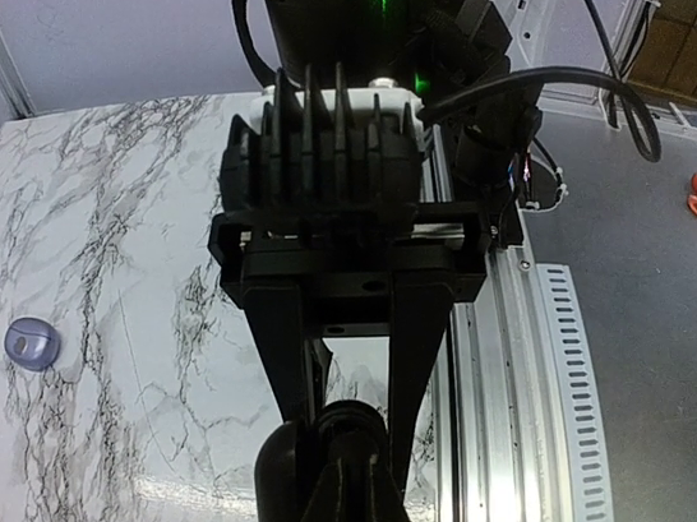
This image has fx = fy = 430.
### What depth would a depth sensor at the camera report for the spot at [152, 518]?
Around 26.6 centimeters.

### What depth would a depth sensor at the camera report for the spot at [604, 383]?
Around 33.0 centimeters.

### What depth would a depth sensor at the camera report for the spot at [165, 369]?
Around 33.8 centimeters.

